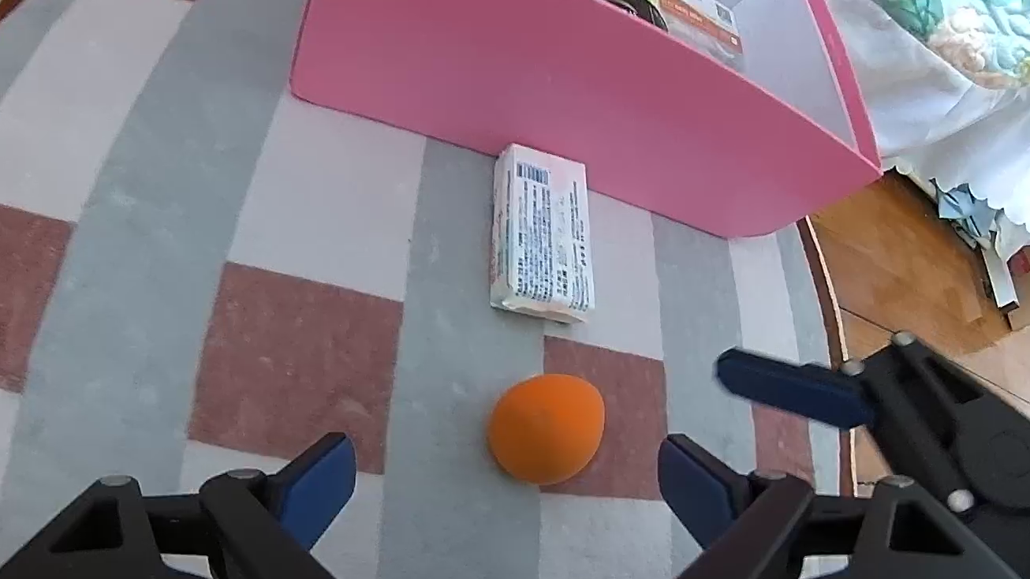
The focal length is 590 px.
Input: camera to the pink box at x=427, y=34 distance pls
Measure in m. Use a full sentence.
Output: The pink box at x=427, y=34 appears at a camera distance of 0.206 meters.
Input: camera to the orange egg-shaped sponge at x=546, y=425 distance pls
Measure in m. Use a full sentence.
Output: The orange egg-shaped sponge at x=546, y=425 appears at a camera distance of 0.205 meters.
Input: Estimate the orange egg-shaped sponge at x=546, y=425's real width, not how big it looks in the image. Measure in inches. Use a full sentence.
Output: From the image, the width of the orange egg-shaped sponge at x=546, y=425 is estimated at 1.6 inches.
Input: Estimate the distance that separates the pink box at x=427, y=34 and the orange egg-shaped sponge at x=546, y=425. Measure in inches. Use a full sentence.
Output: The direct distance between the pink box at x=427, y=34 and the orange egg-shaped sponge at x=546, y=425 works out to 6.0 inches.
